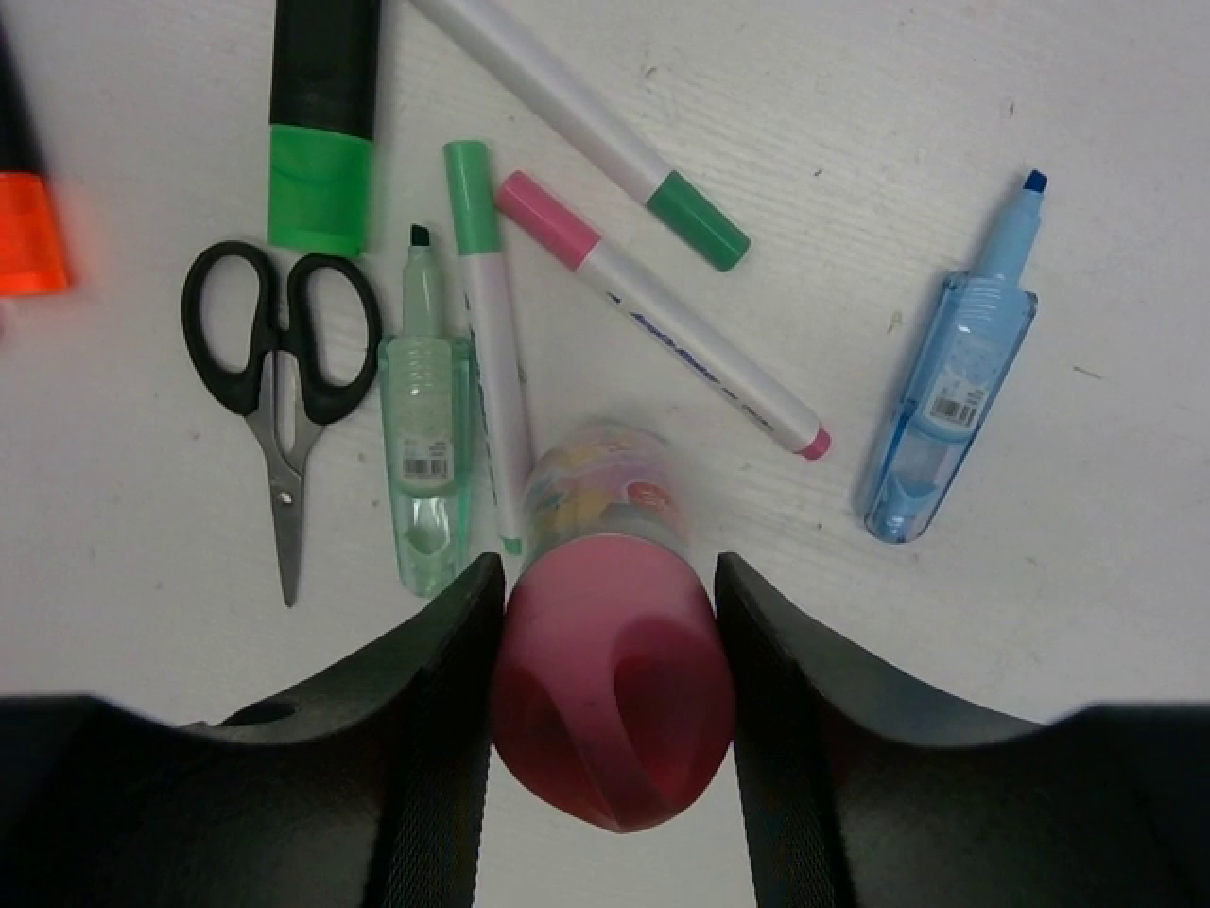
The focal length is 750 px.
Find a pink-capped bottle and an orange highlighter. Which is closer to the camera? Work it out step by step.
Pink-capped bottle: pixel (611, 691), depth ≈ 11.0 cm
Orange highlighter: pixel (31, 246), depth ≈ 20.6 cm
Depths: 11.0 < 20.6
Closer: pink-capped bottle
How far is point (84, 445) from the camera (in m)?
0.23
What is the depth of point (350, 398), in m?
0.23
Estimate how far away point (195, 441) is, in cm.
23.4
